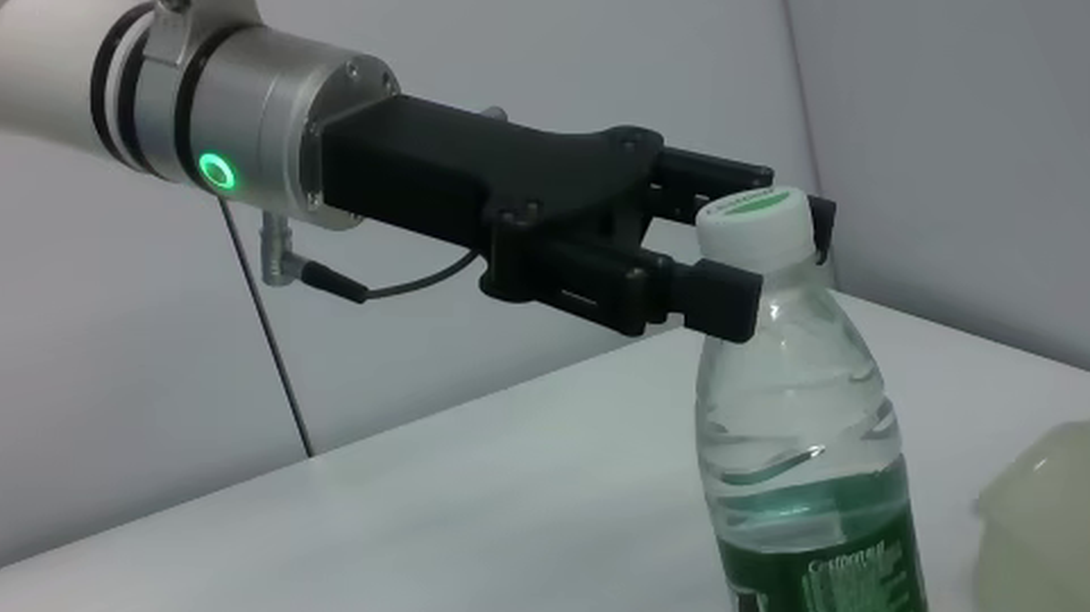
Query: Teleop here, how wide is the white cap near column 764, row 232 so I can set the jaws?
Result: about 0.9 in
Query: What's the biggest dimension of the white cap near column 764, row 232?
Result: about 1.2 in
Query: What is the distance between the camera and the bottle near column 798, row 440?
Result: about 14.8 in
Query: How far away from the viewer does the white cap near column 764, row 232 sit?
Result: about 14.4 in
